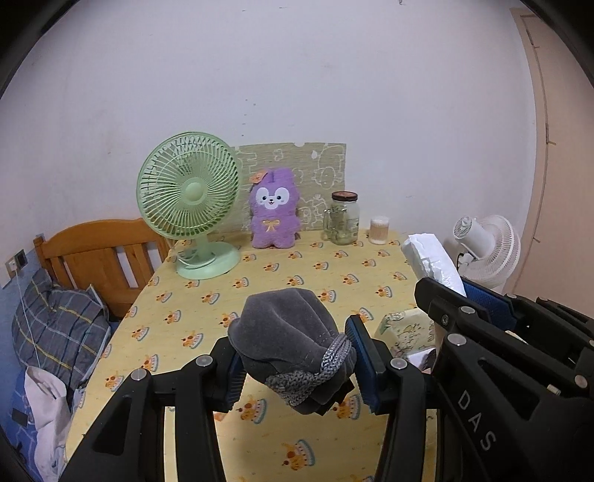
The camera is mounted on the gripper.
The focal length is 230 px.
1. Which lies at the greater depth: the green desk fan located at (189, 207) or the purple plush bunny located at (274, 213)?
The purple plush bunny
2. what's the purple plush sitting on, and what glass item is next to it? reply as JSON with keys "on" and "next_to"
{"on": "table", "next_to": "glass jar with a dark lid"}
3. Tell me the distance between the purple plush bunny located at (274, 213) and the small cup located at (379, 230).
29.4 centimeters
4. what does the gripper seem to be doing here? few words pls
holding a soft grey item above the table
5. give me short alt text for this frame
Robot gripper over a patterned table in a bedroom
